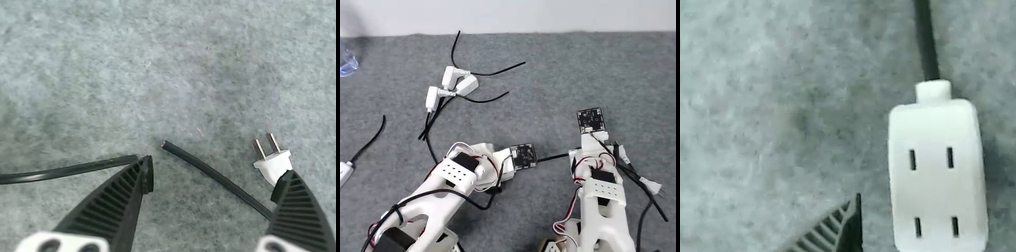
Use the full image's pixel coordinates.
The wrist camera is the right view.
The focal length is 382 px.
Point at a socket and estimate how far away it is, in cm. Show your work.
Pixel: (936, 178)
Edge pixels: (888, 172), (983, 165)
Apparent size = √((983 - 888)² + (172 - 165)²) = 95 px
True size ≈ 2.9 cm
Distance from the camera = focal length × true size / apparent size = 382 × 2.9 / 95 = 11.7 cm
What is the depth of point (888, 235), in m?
0.150
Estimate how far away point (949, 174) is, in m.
0.113
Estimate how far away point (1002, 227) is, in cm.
13.8
